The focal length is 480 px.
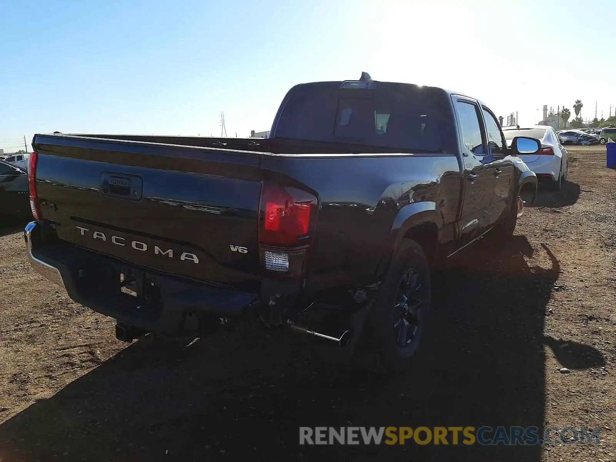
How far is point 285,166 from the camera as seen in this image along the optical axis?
7.16ft

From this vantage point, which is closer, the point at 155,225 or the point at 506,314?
the point at 155,225

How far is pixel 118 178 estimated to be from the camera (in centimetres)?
262

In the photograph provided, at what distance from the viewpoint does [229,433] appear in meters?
2.62

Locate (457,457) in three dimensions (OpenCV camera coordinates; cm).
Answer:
(79, 119, 251)

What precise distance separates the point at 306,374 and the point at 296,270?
1.32 meters

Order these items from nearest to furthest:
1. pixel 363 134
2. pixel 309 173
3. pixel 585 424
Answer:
1. pixel 309 173
2. pixel 585 424
3. pixel 363 134

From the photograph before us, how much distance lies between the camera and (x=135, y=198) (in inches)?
100

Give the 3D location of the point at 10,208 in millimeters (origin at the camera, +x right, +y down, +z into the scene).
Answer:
(-4913, -372, 7910)

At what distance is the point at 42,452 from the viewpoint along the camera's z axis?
8.05 ft

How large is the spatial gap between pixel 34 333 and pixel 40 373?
72 centimetres

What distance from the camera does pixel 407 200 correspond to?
9.83ft

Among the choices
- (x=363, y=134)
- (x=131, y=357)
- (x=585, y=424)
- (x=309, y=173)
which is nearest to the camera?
(x=309, y=173)

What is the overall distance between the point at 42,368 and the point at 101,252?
1.10 meters

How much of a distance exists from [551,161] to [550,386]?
8810 millimetres

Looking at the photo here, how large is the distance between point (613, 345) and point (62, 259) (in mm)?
3969

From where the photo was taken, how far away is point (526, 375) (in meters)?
3.27

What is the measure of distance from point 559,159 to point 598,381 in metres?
9.14

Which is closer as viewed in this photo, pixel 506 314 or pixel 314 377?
pixel 314 377

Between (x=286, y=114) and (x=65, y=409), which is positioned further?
(x=286, y=114)

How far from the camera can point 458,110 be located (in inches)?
162

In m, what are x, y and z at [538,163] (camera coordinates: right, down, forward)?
(5.10, -1.49, 10.59)

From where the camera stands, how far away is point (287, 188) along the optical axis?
7.16 ft
